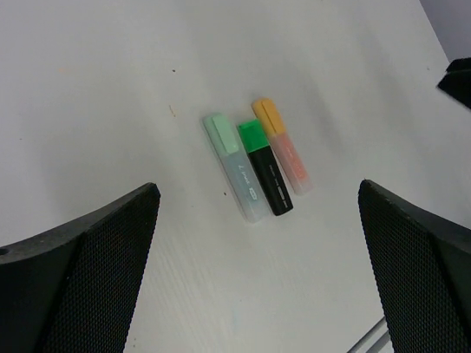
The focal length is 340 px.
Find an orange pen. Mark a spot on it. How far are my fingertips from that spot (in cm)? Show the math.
Where the fingertips would meet: at (256, 188), depth: about 14.9 cm
Orange pen: at (265, 110), depth: about 38.4 cm
Forward = object depth - fingertip depth = 38.4 - 14.9 = 23.5 cm
Right of the fingertips: about 0.8 cm
Down from the fingertips: about -5.9 cm
Total distance = sqrt(forward^2 + right^2 + down^2) = sqrt(23.5^2 + 0.8^2 + (-5.9)^2) = 24.2 cm
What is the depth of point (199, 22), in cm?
38.6
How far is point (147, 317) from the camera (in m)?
0.276
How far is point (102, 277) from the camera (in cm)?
9.7
